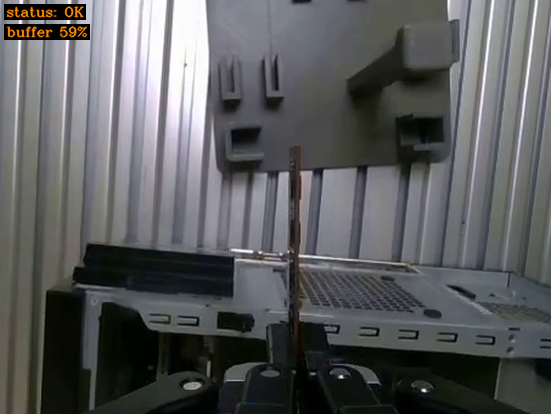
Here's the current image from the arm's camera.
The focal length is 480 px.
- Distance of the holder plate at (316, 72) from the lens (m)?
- The camera is 0.41 m from the holder plate at (316, 72).
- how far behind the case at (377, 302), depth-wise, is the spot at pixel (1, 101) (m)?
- Roughly 0.10 m.
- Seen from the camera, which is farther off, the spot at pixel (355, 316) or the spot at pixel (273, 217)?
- I'd go with the spot at pixel (273, 217).
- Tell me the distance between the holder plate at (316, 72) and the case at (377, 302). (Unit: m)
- Looks like 0.21 m.
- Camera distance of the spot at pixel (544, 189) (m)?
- 0.44 m from the camera.
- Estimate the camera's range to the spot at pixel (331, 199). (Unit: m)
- It's 0.43 m away.
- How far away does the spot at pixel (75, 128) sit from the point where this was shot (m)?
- Estimated at 0.40 m.
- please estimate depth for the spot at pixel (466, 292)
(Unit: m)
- I'd estimate 0.39 m.
